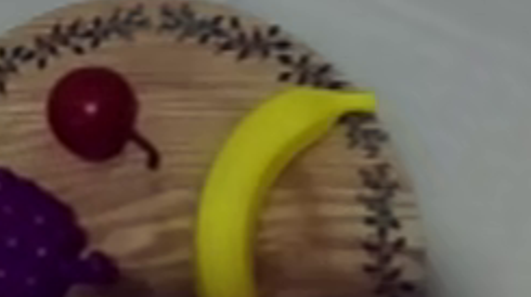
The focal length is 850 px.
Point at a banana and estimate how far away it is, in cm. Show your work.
Position in the image: (300, 113)
Edge pixels: (199, 294), (320, 89)
Size in the image = sqrt((320 - 199)^2 + (294 - 89)^2) = 238 px
Real size ≈ 11.7 cm
Distance from the camera = focal length * real size / size in the image = 850 * 11.7 / 238 = 41.8 cm
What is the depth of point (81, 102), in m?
0.41
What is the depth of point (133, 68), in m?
0.45
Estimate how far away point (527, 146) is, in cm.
44.9
